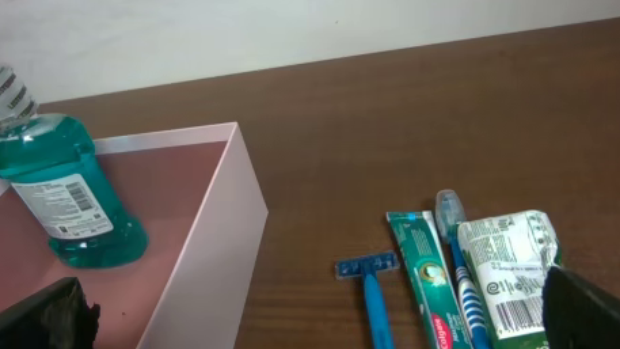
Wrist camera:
Operator: Distance, please: fingertips to the packet near column 512, row 277.
Robot: 19.2 centimetres
Operator: lateral delta fingertips to the teal bottle near column 64, row 203
Robot: 17.0 centimetres left
Operator: Which way should the end effector shift to line up with the toothpaste tube near column 423, row 277, left or right?
Robot: right
Operator: What distance is the toothpaste tube near column 423, row 277 from the camera at?
Robot: 26.9 centimetres
